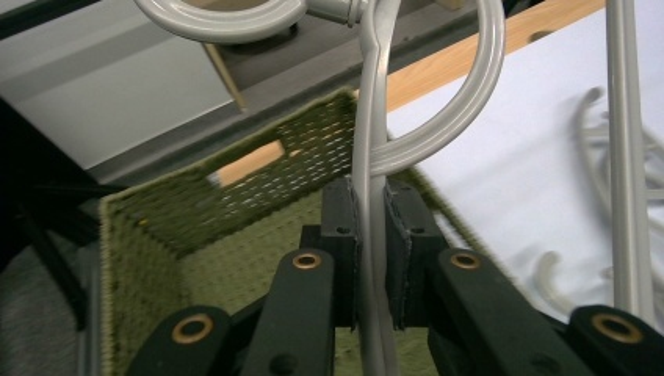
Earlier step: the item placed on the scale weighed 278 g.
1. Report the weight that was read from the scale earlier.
The scale reading was 278 g.
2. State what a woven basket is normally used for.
It is normally used for storing or carrying things.
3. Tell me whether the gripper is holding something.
Yes, it is holding a grey, curved piece.
4. need distance the surface at 440,342 to the bar seen at 370,235
Give it in cm.
3.2
5. How far into the scene is the surface at 165,61, counting from the camera? Give it in cm.
124.4
6. distance camera the surface at 450,188
Give it in cm.
38.5
7. i need the depth for the bar seen at 370,235
Give it in cm.
9.4
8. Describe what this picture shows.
A black two-fingered gripper holds a curved, glossy grey tube-like piece above a green woven basket, with more grey pieces on a white surface to the right.
